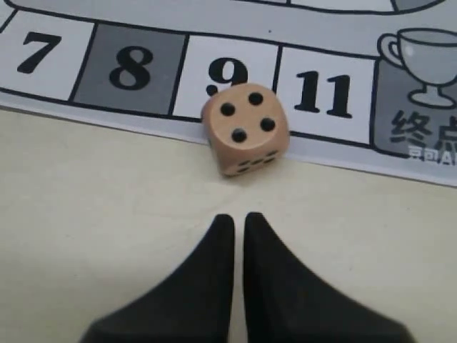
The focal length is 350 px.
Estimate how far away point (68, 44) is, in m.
0.174
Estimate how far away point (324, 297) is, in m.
0.068
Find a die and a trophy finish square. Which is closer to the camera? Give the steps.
Die: at (244, 128), depth: about 13.0 cm
Trophy finish square: at (421, 100), depth: about 16.4 cm
Comparison: 13.0 < 16.4
Closer: die
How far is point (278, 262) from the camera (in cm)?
8.4
